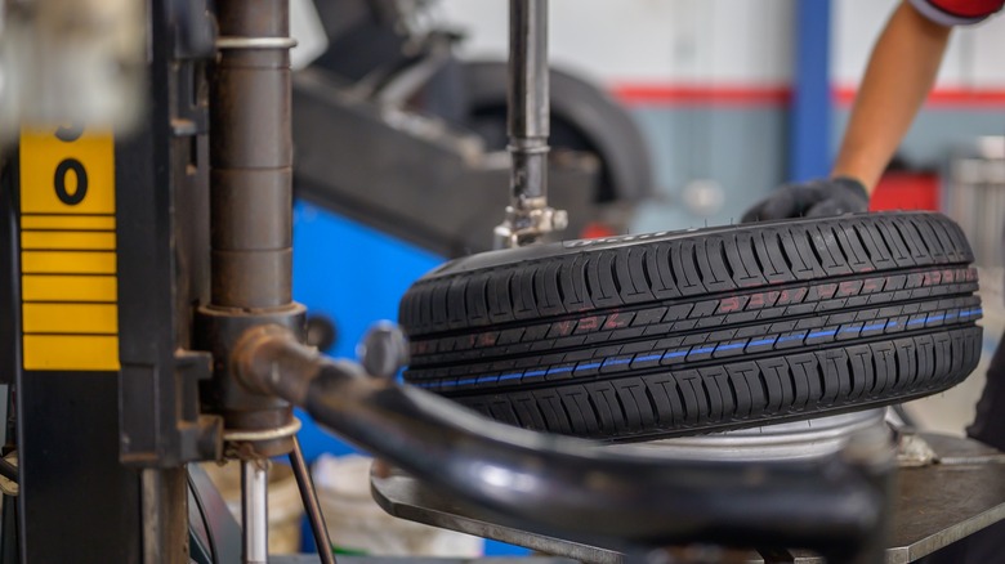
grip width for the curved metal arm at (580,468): 0.07 m.
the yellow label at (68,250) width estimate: 0.08 m.
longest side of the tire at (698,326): 0.54 m.
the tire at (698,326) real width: 0.19 m.
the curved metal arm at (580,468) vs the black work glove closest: The curved metal arm.
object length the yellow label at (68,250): 0.21 m.
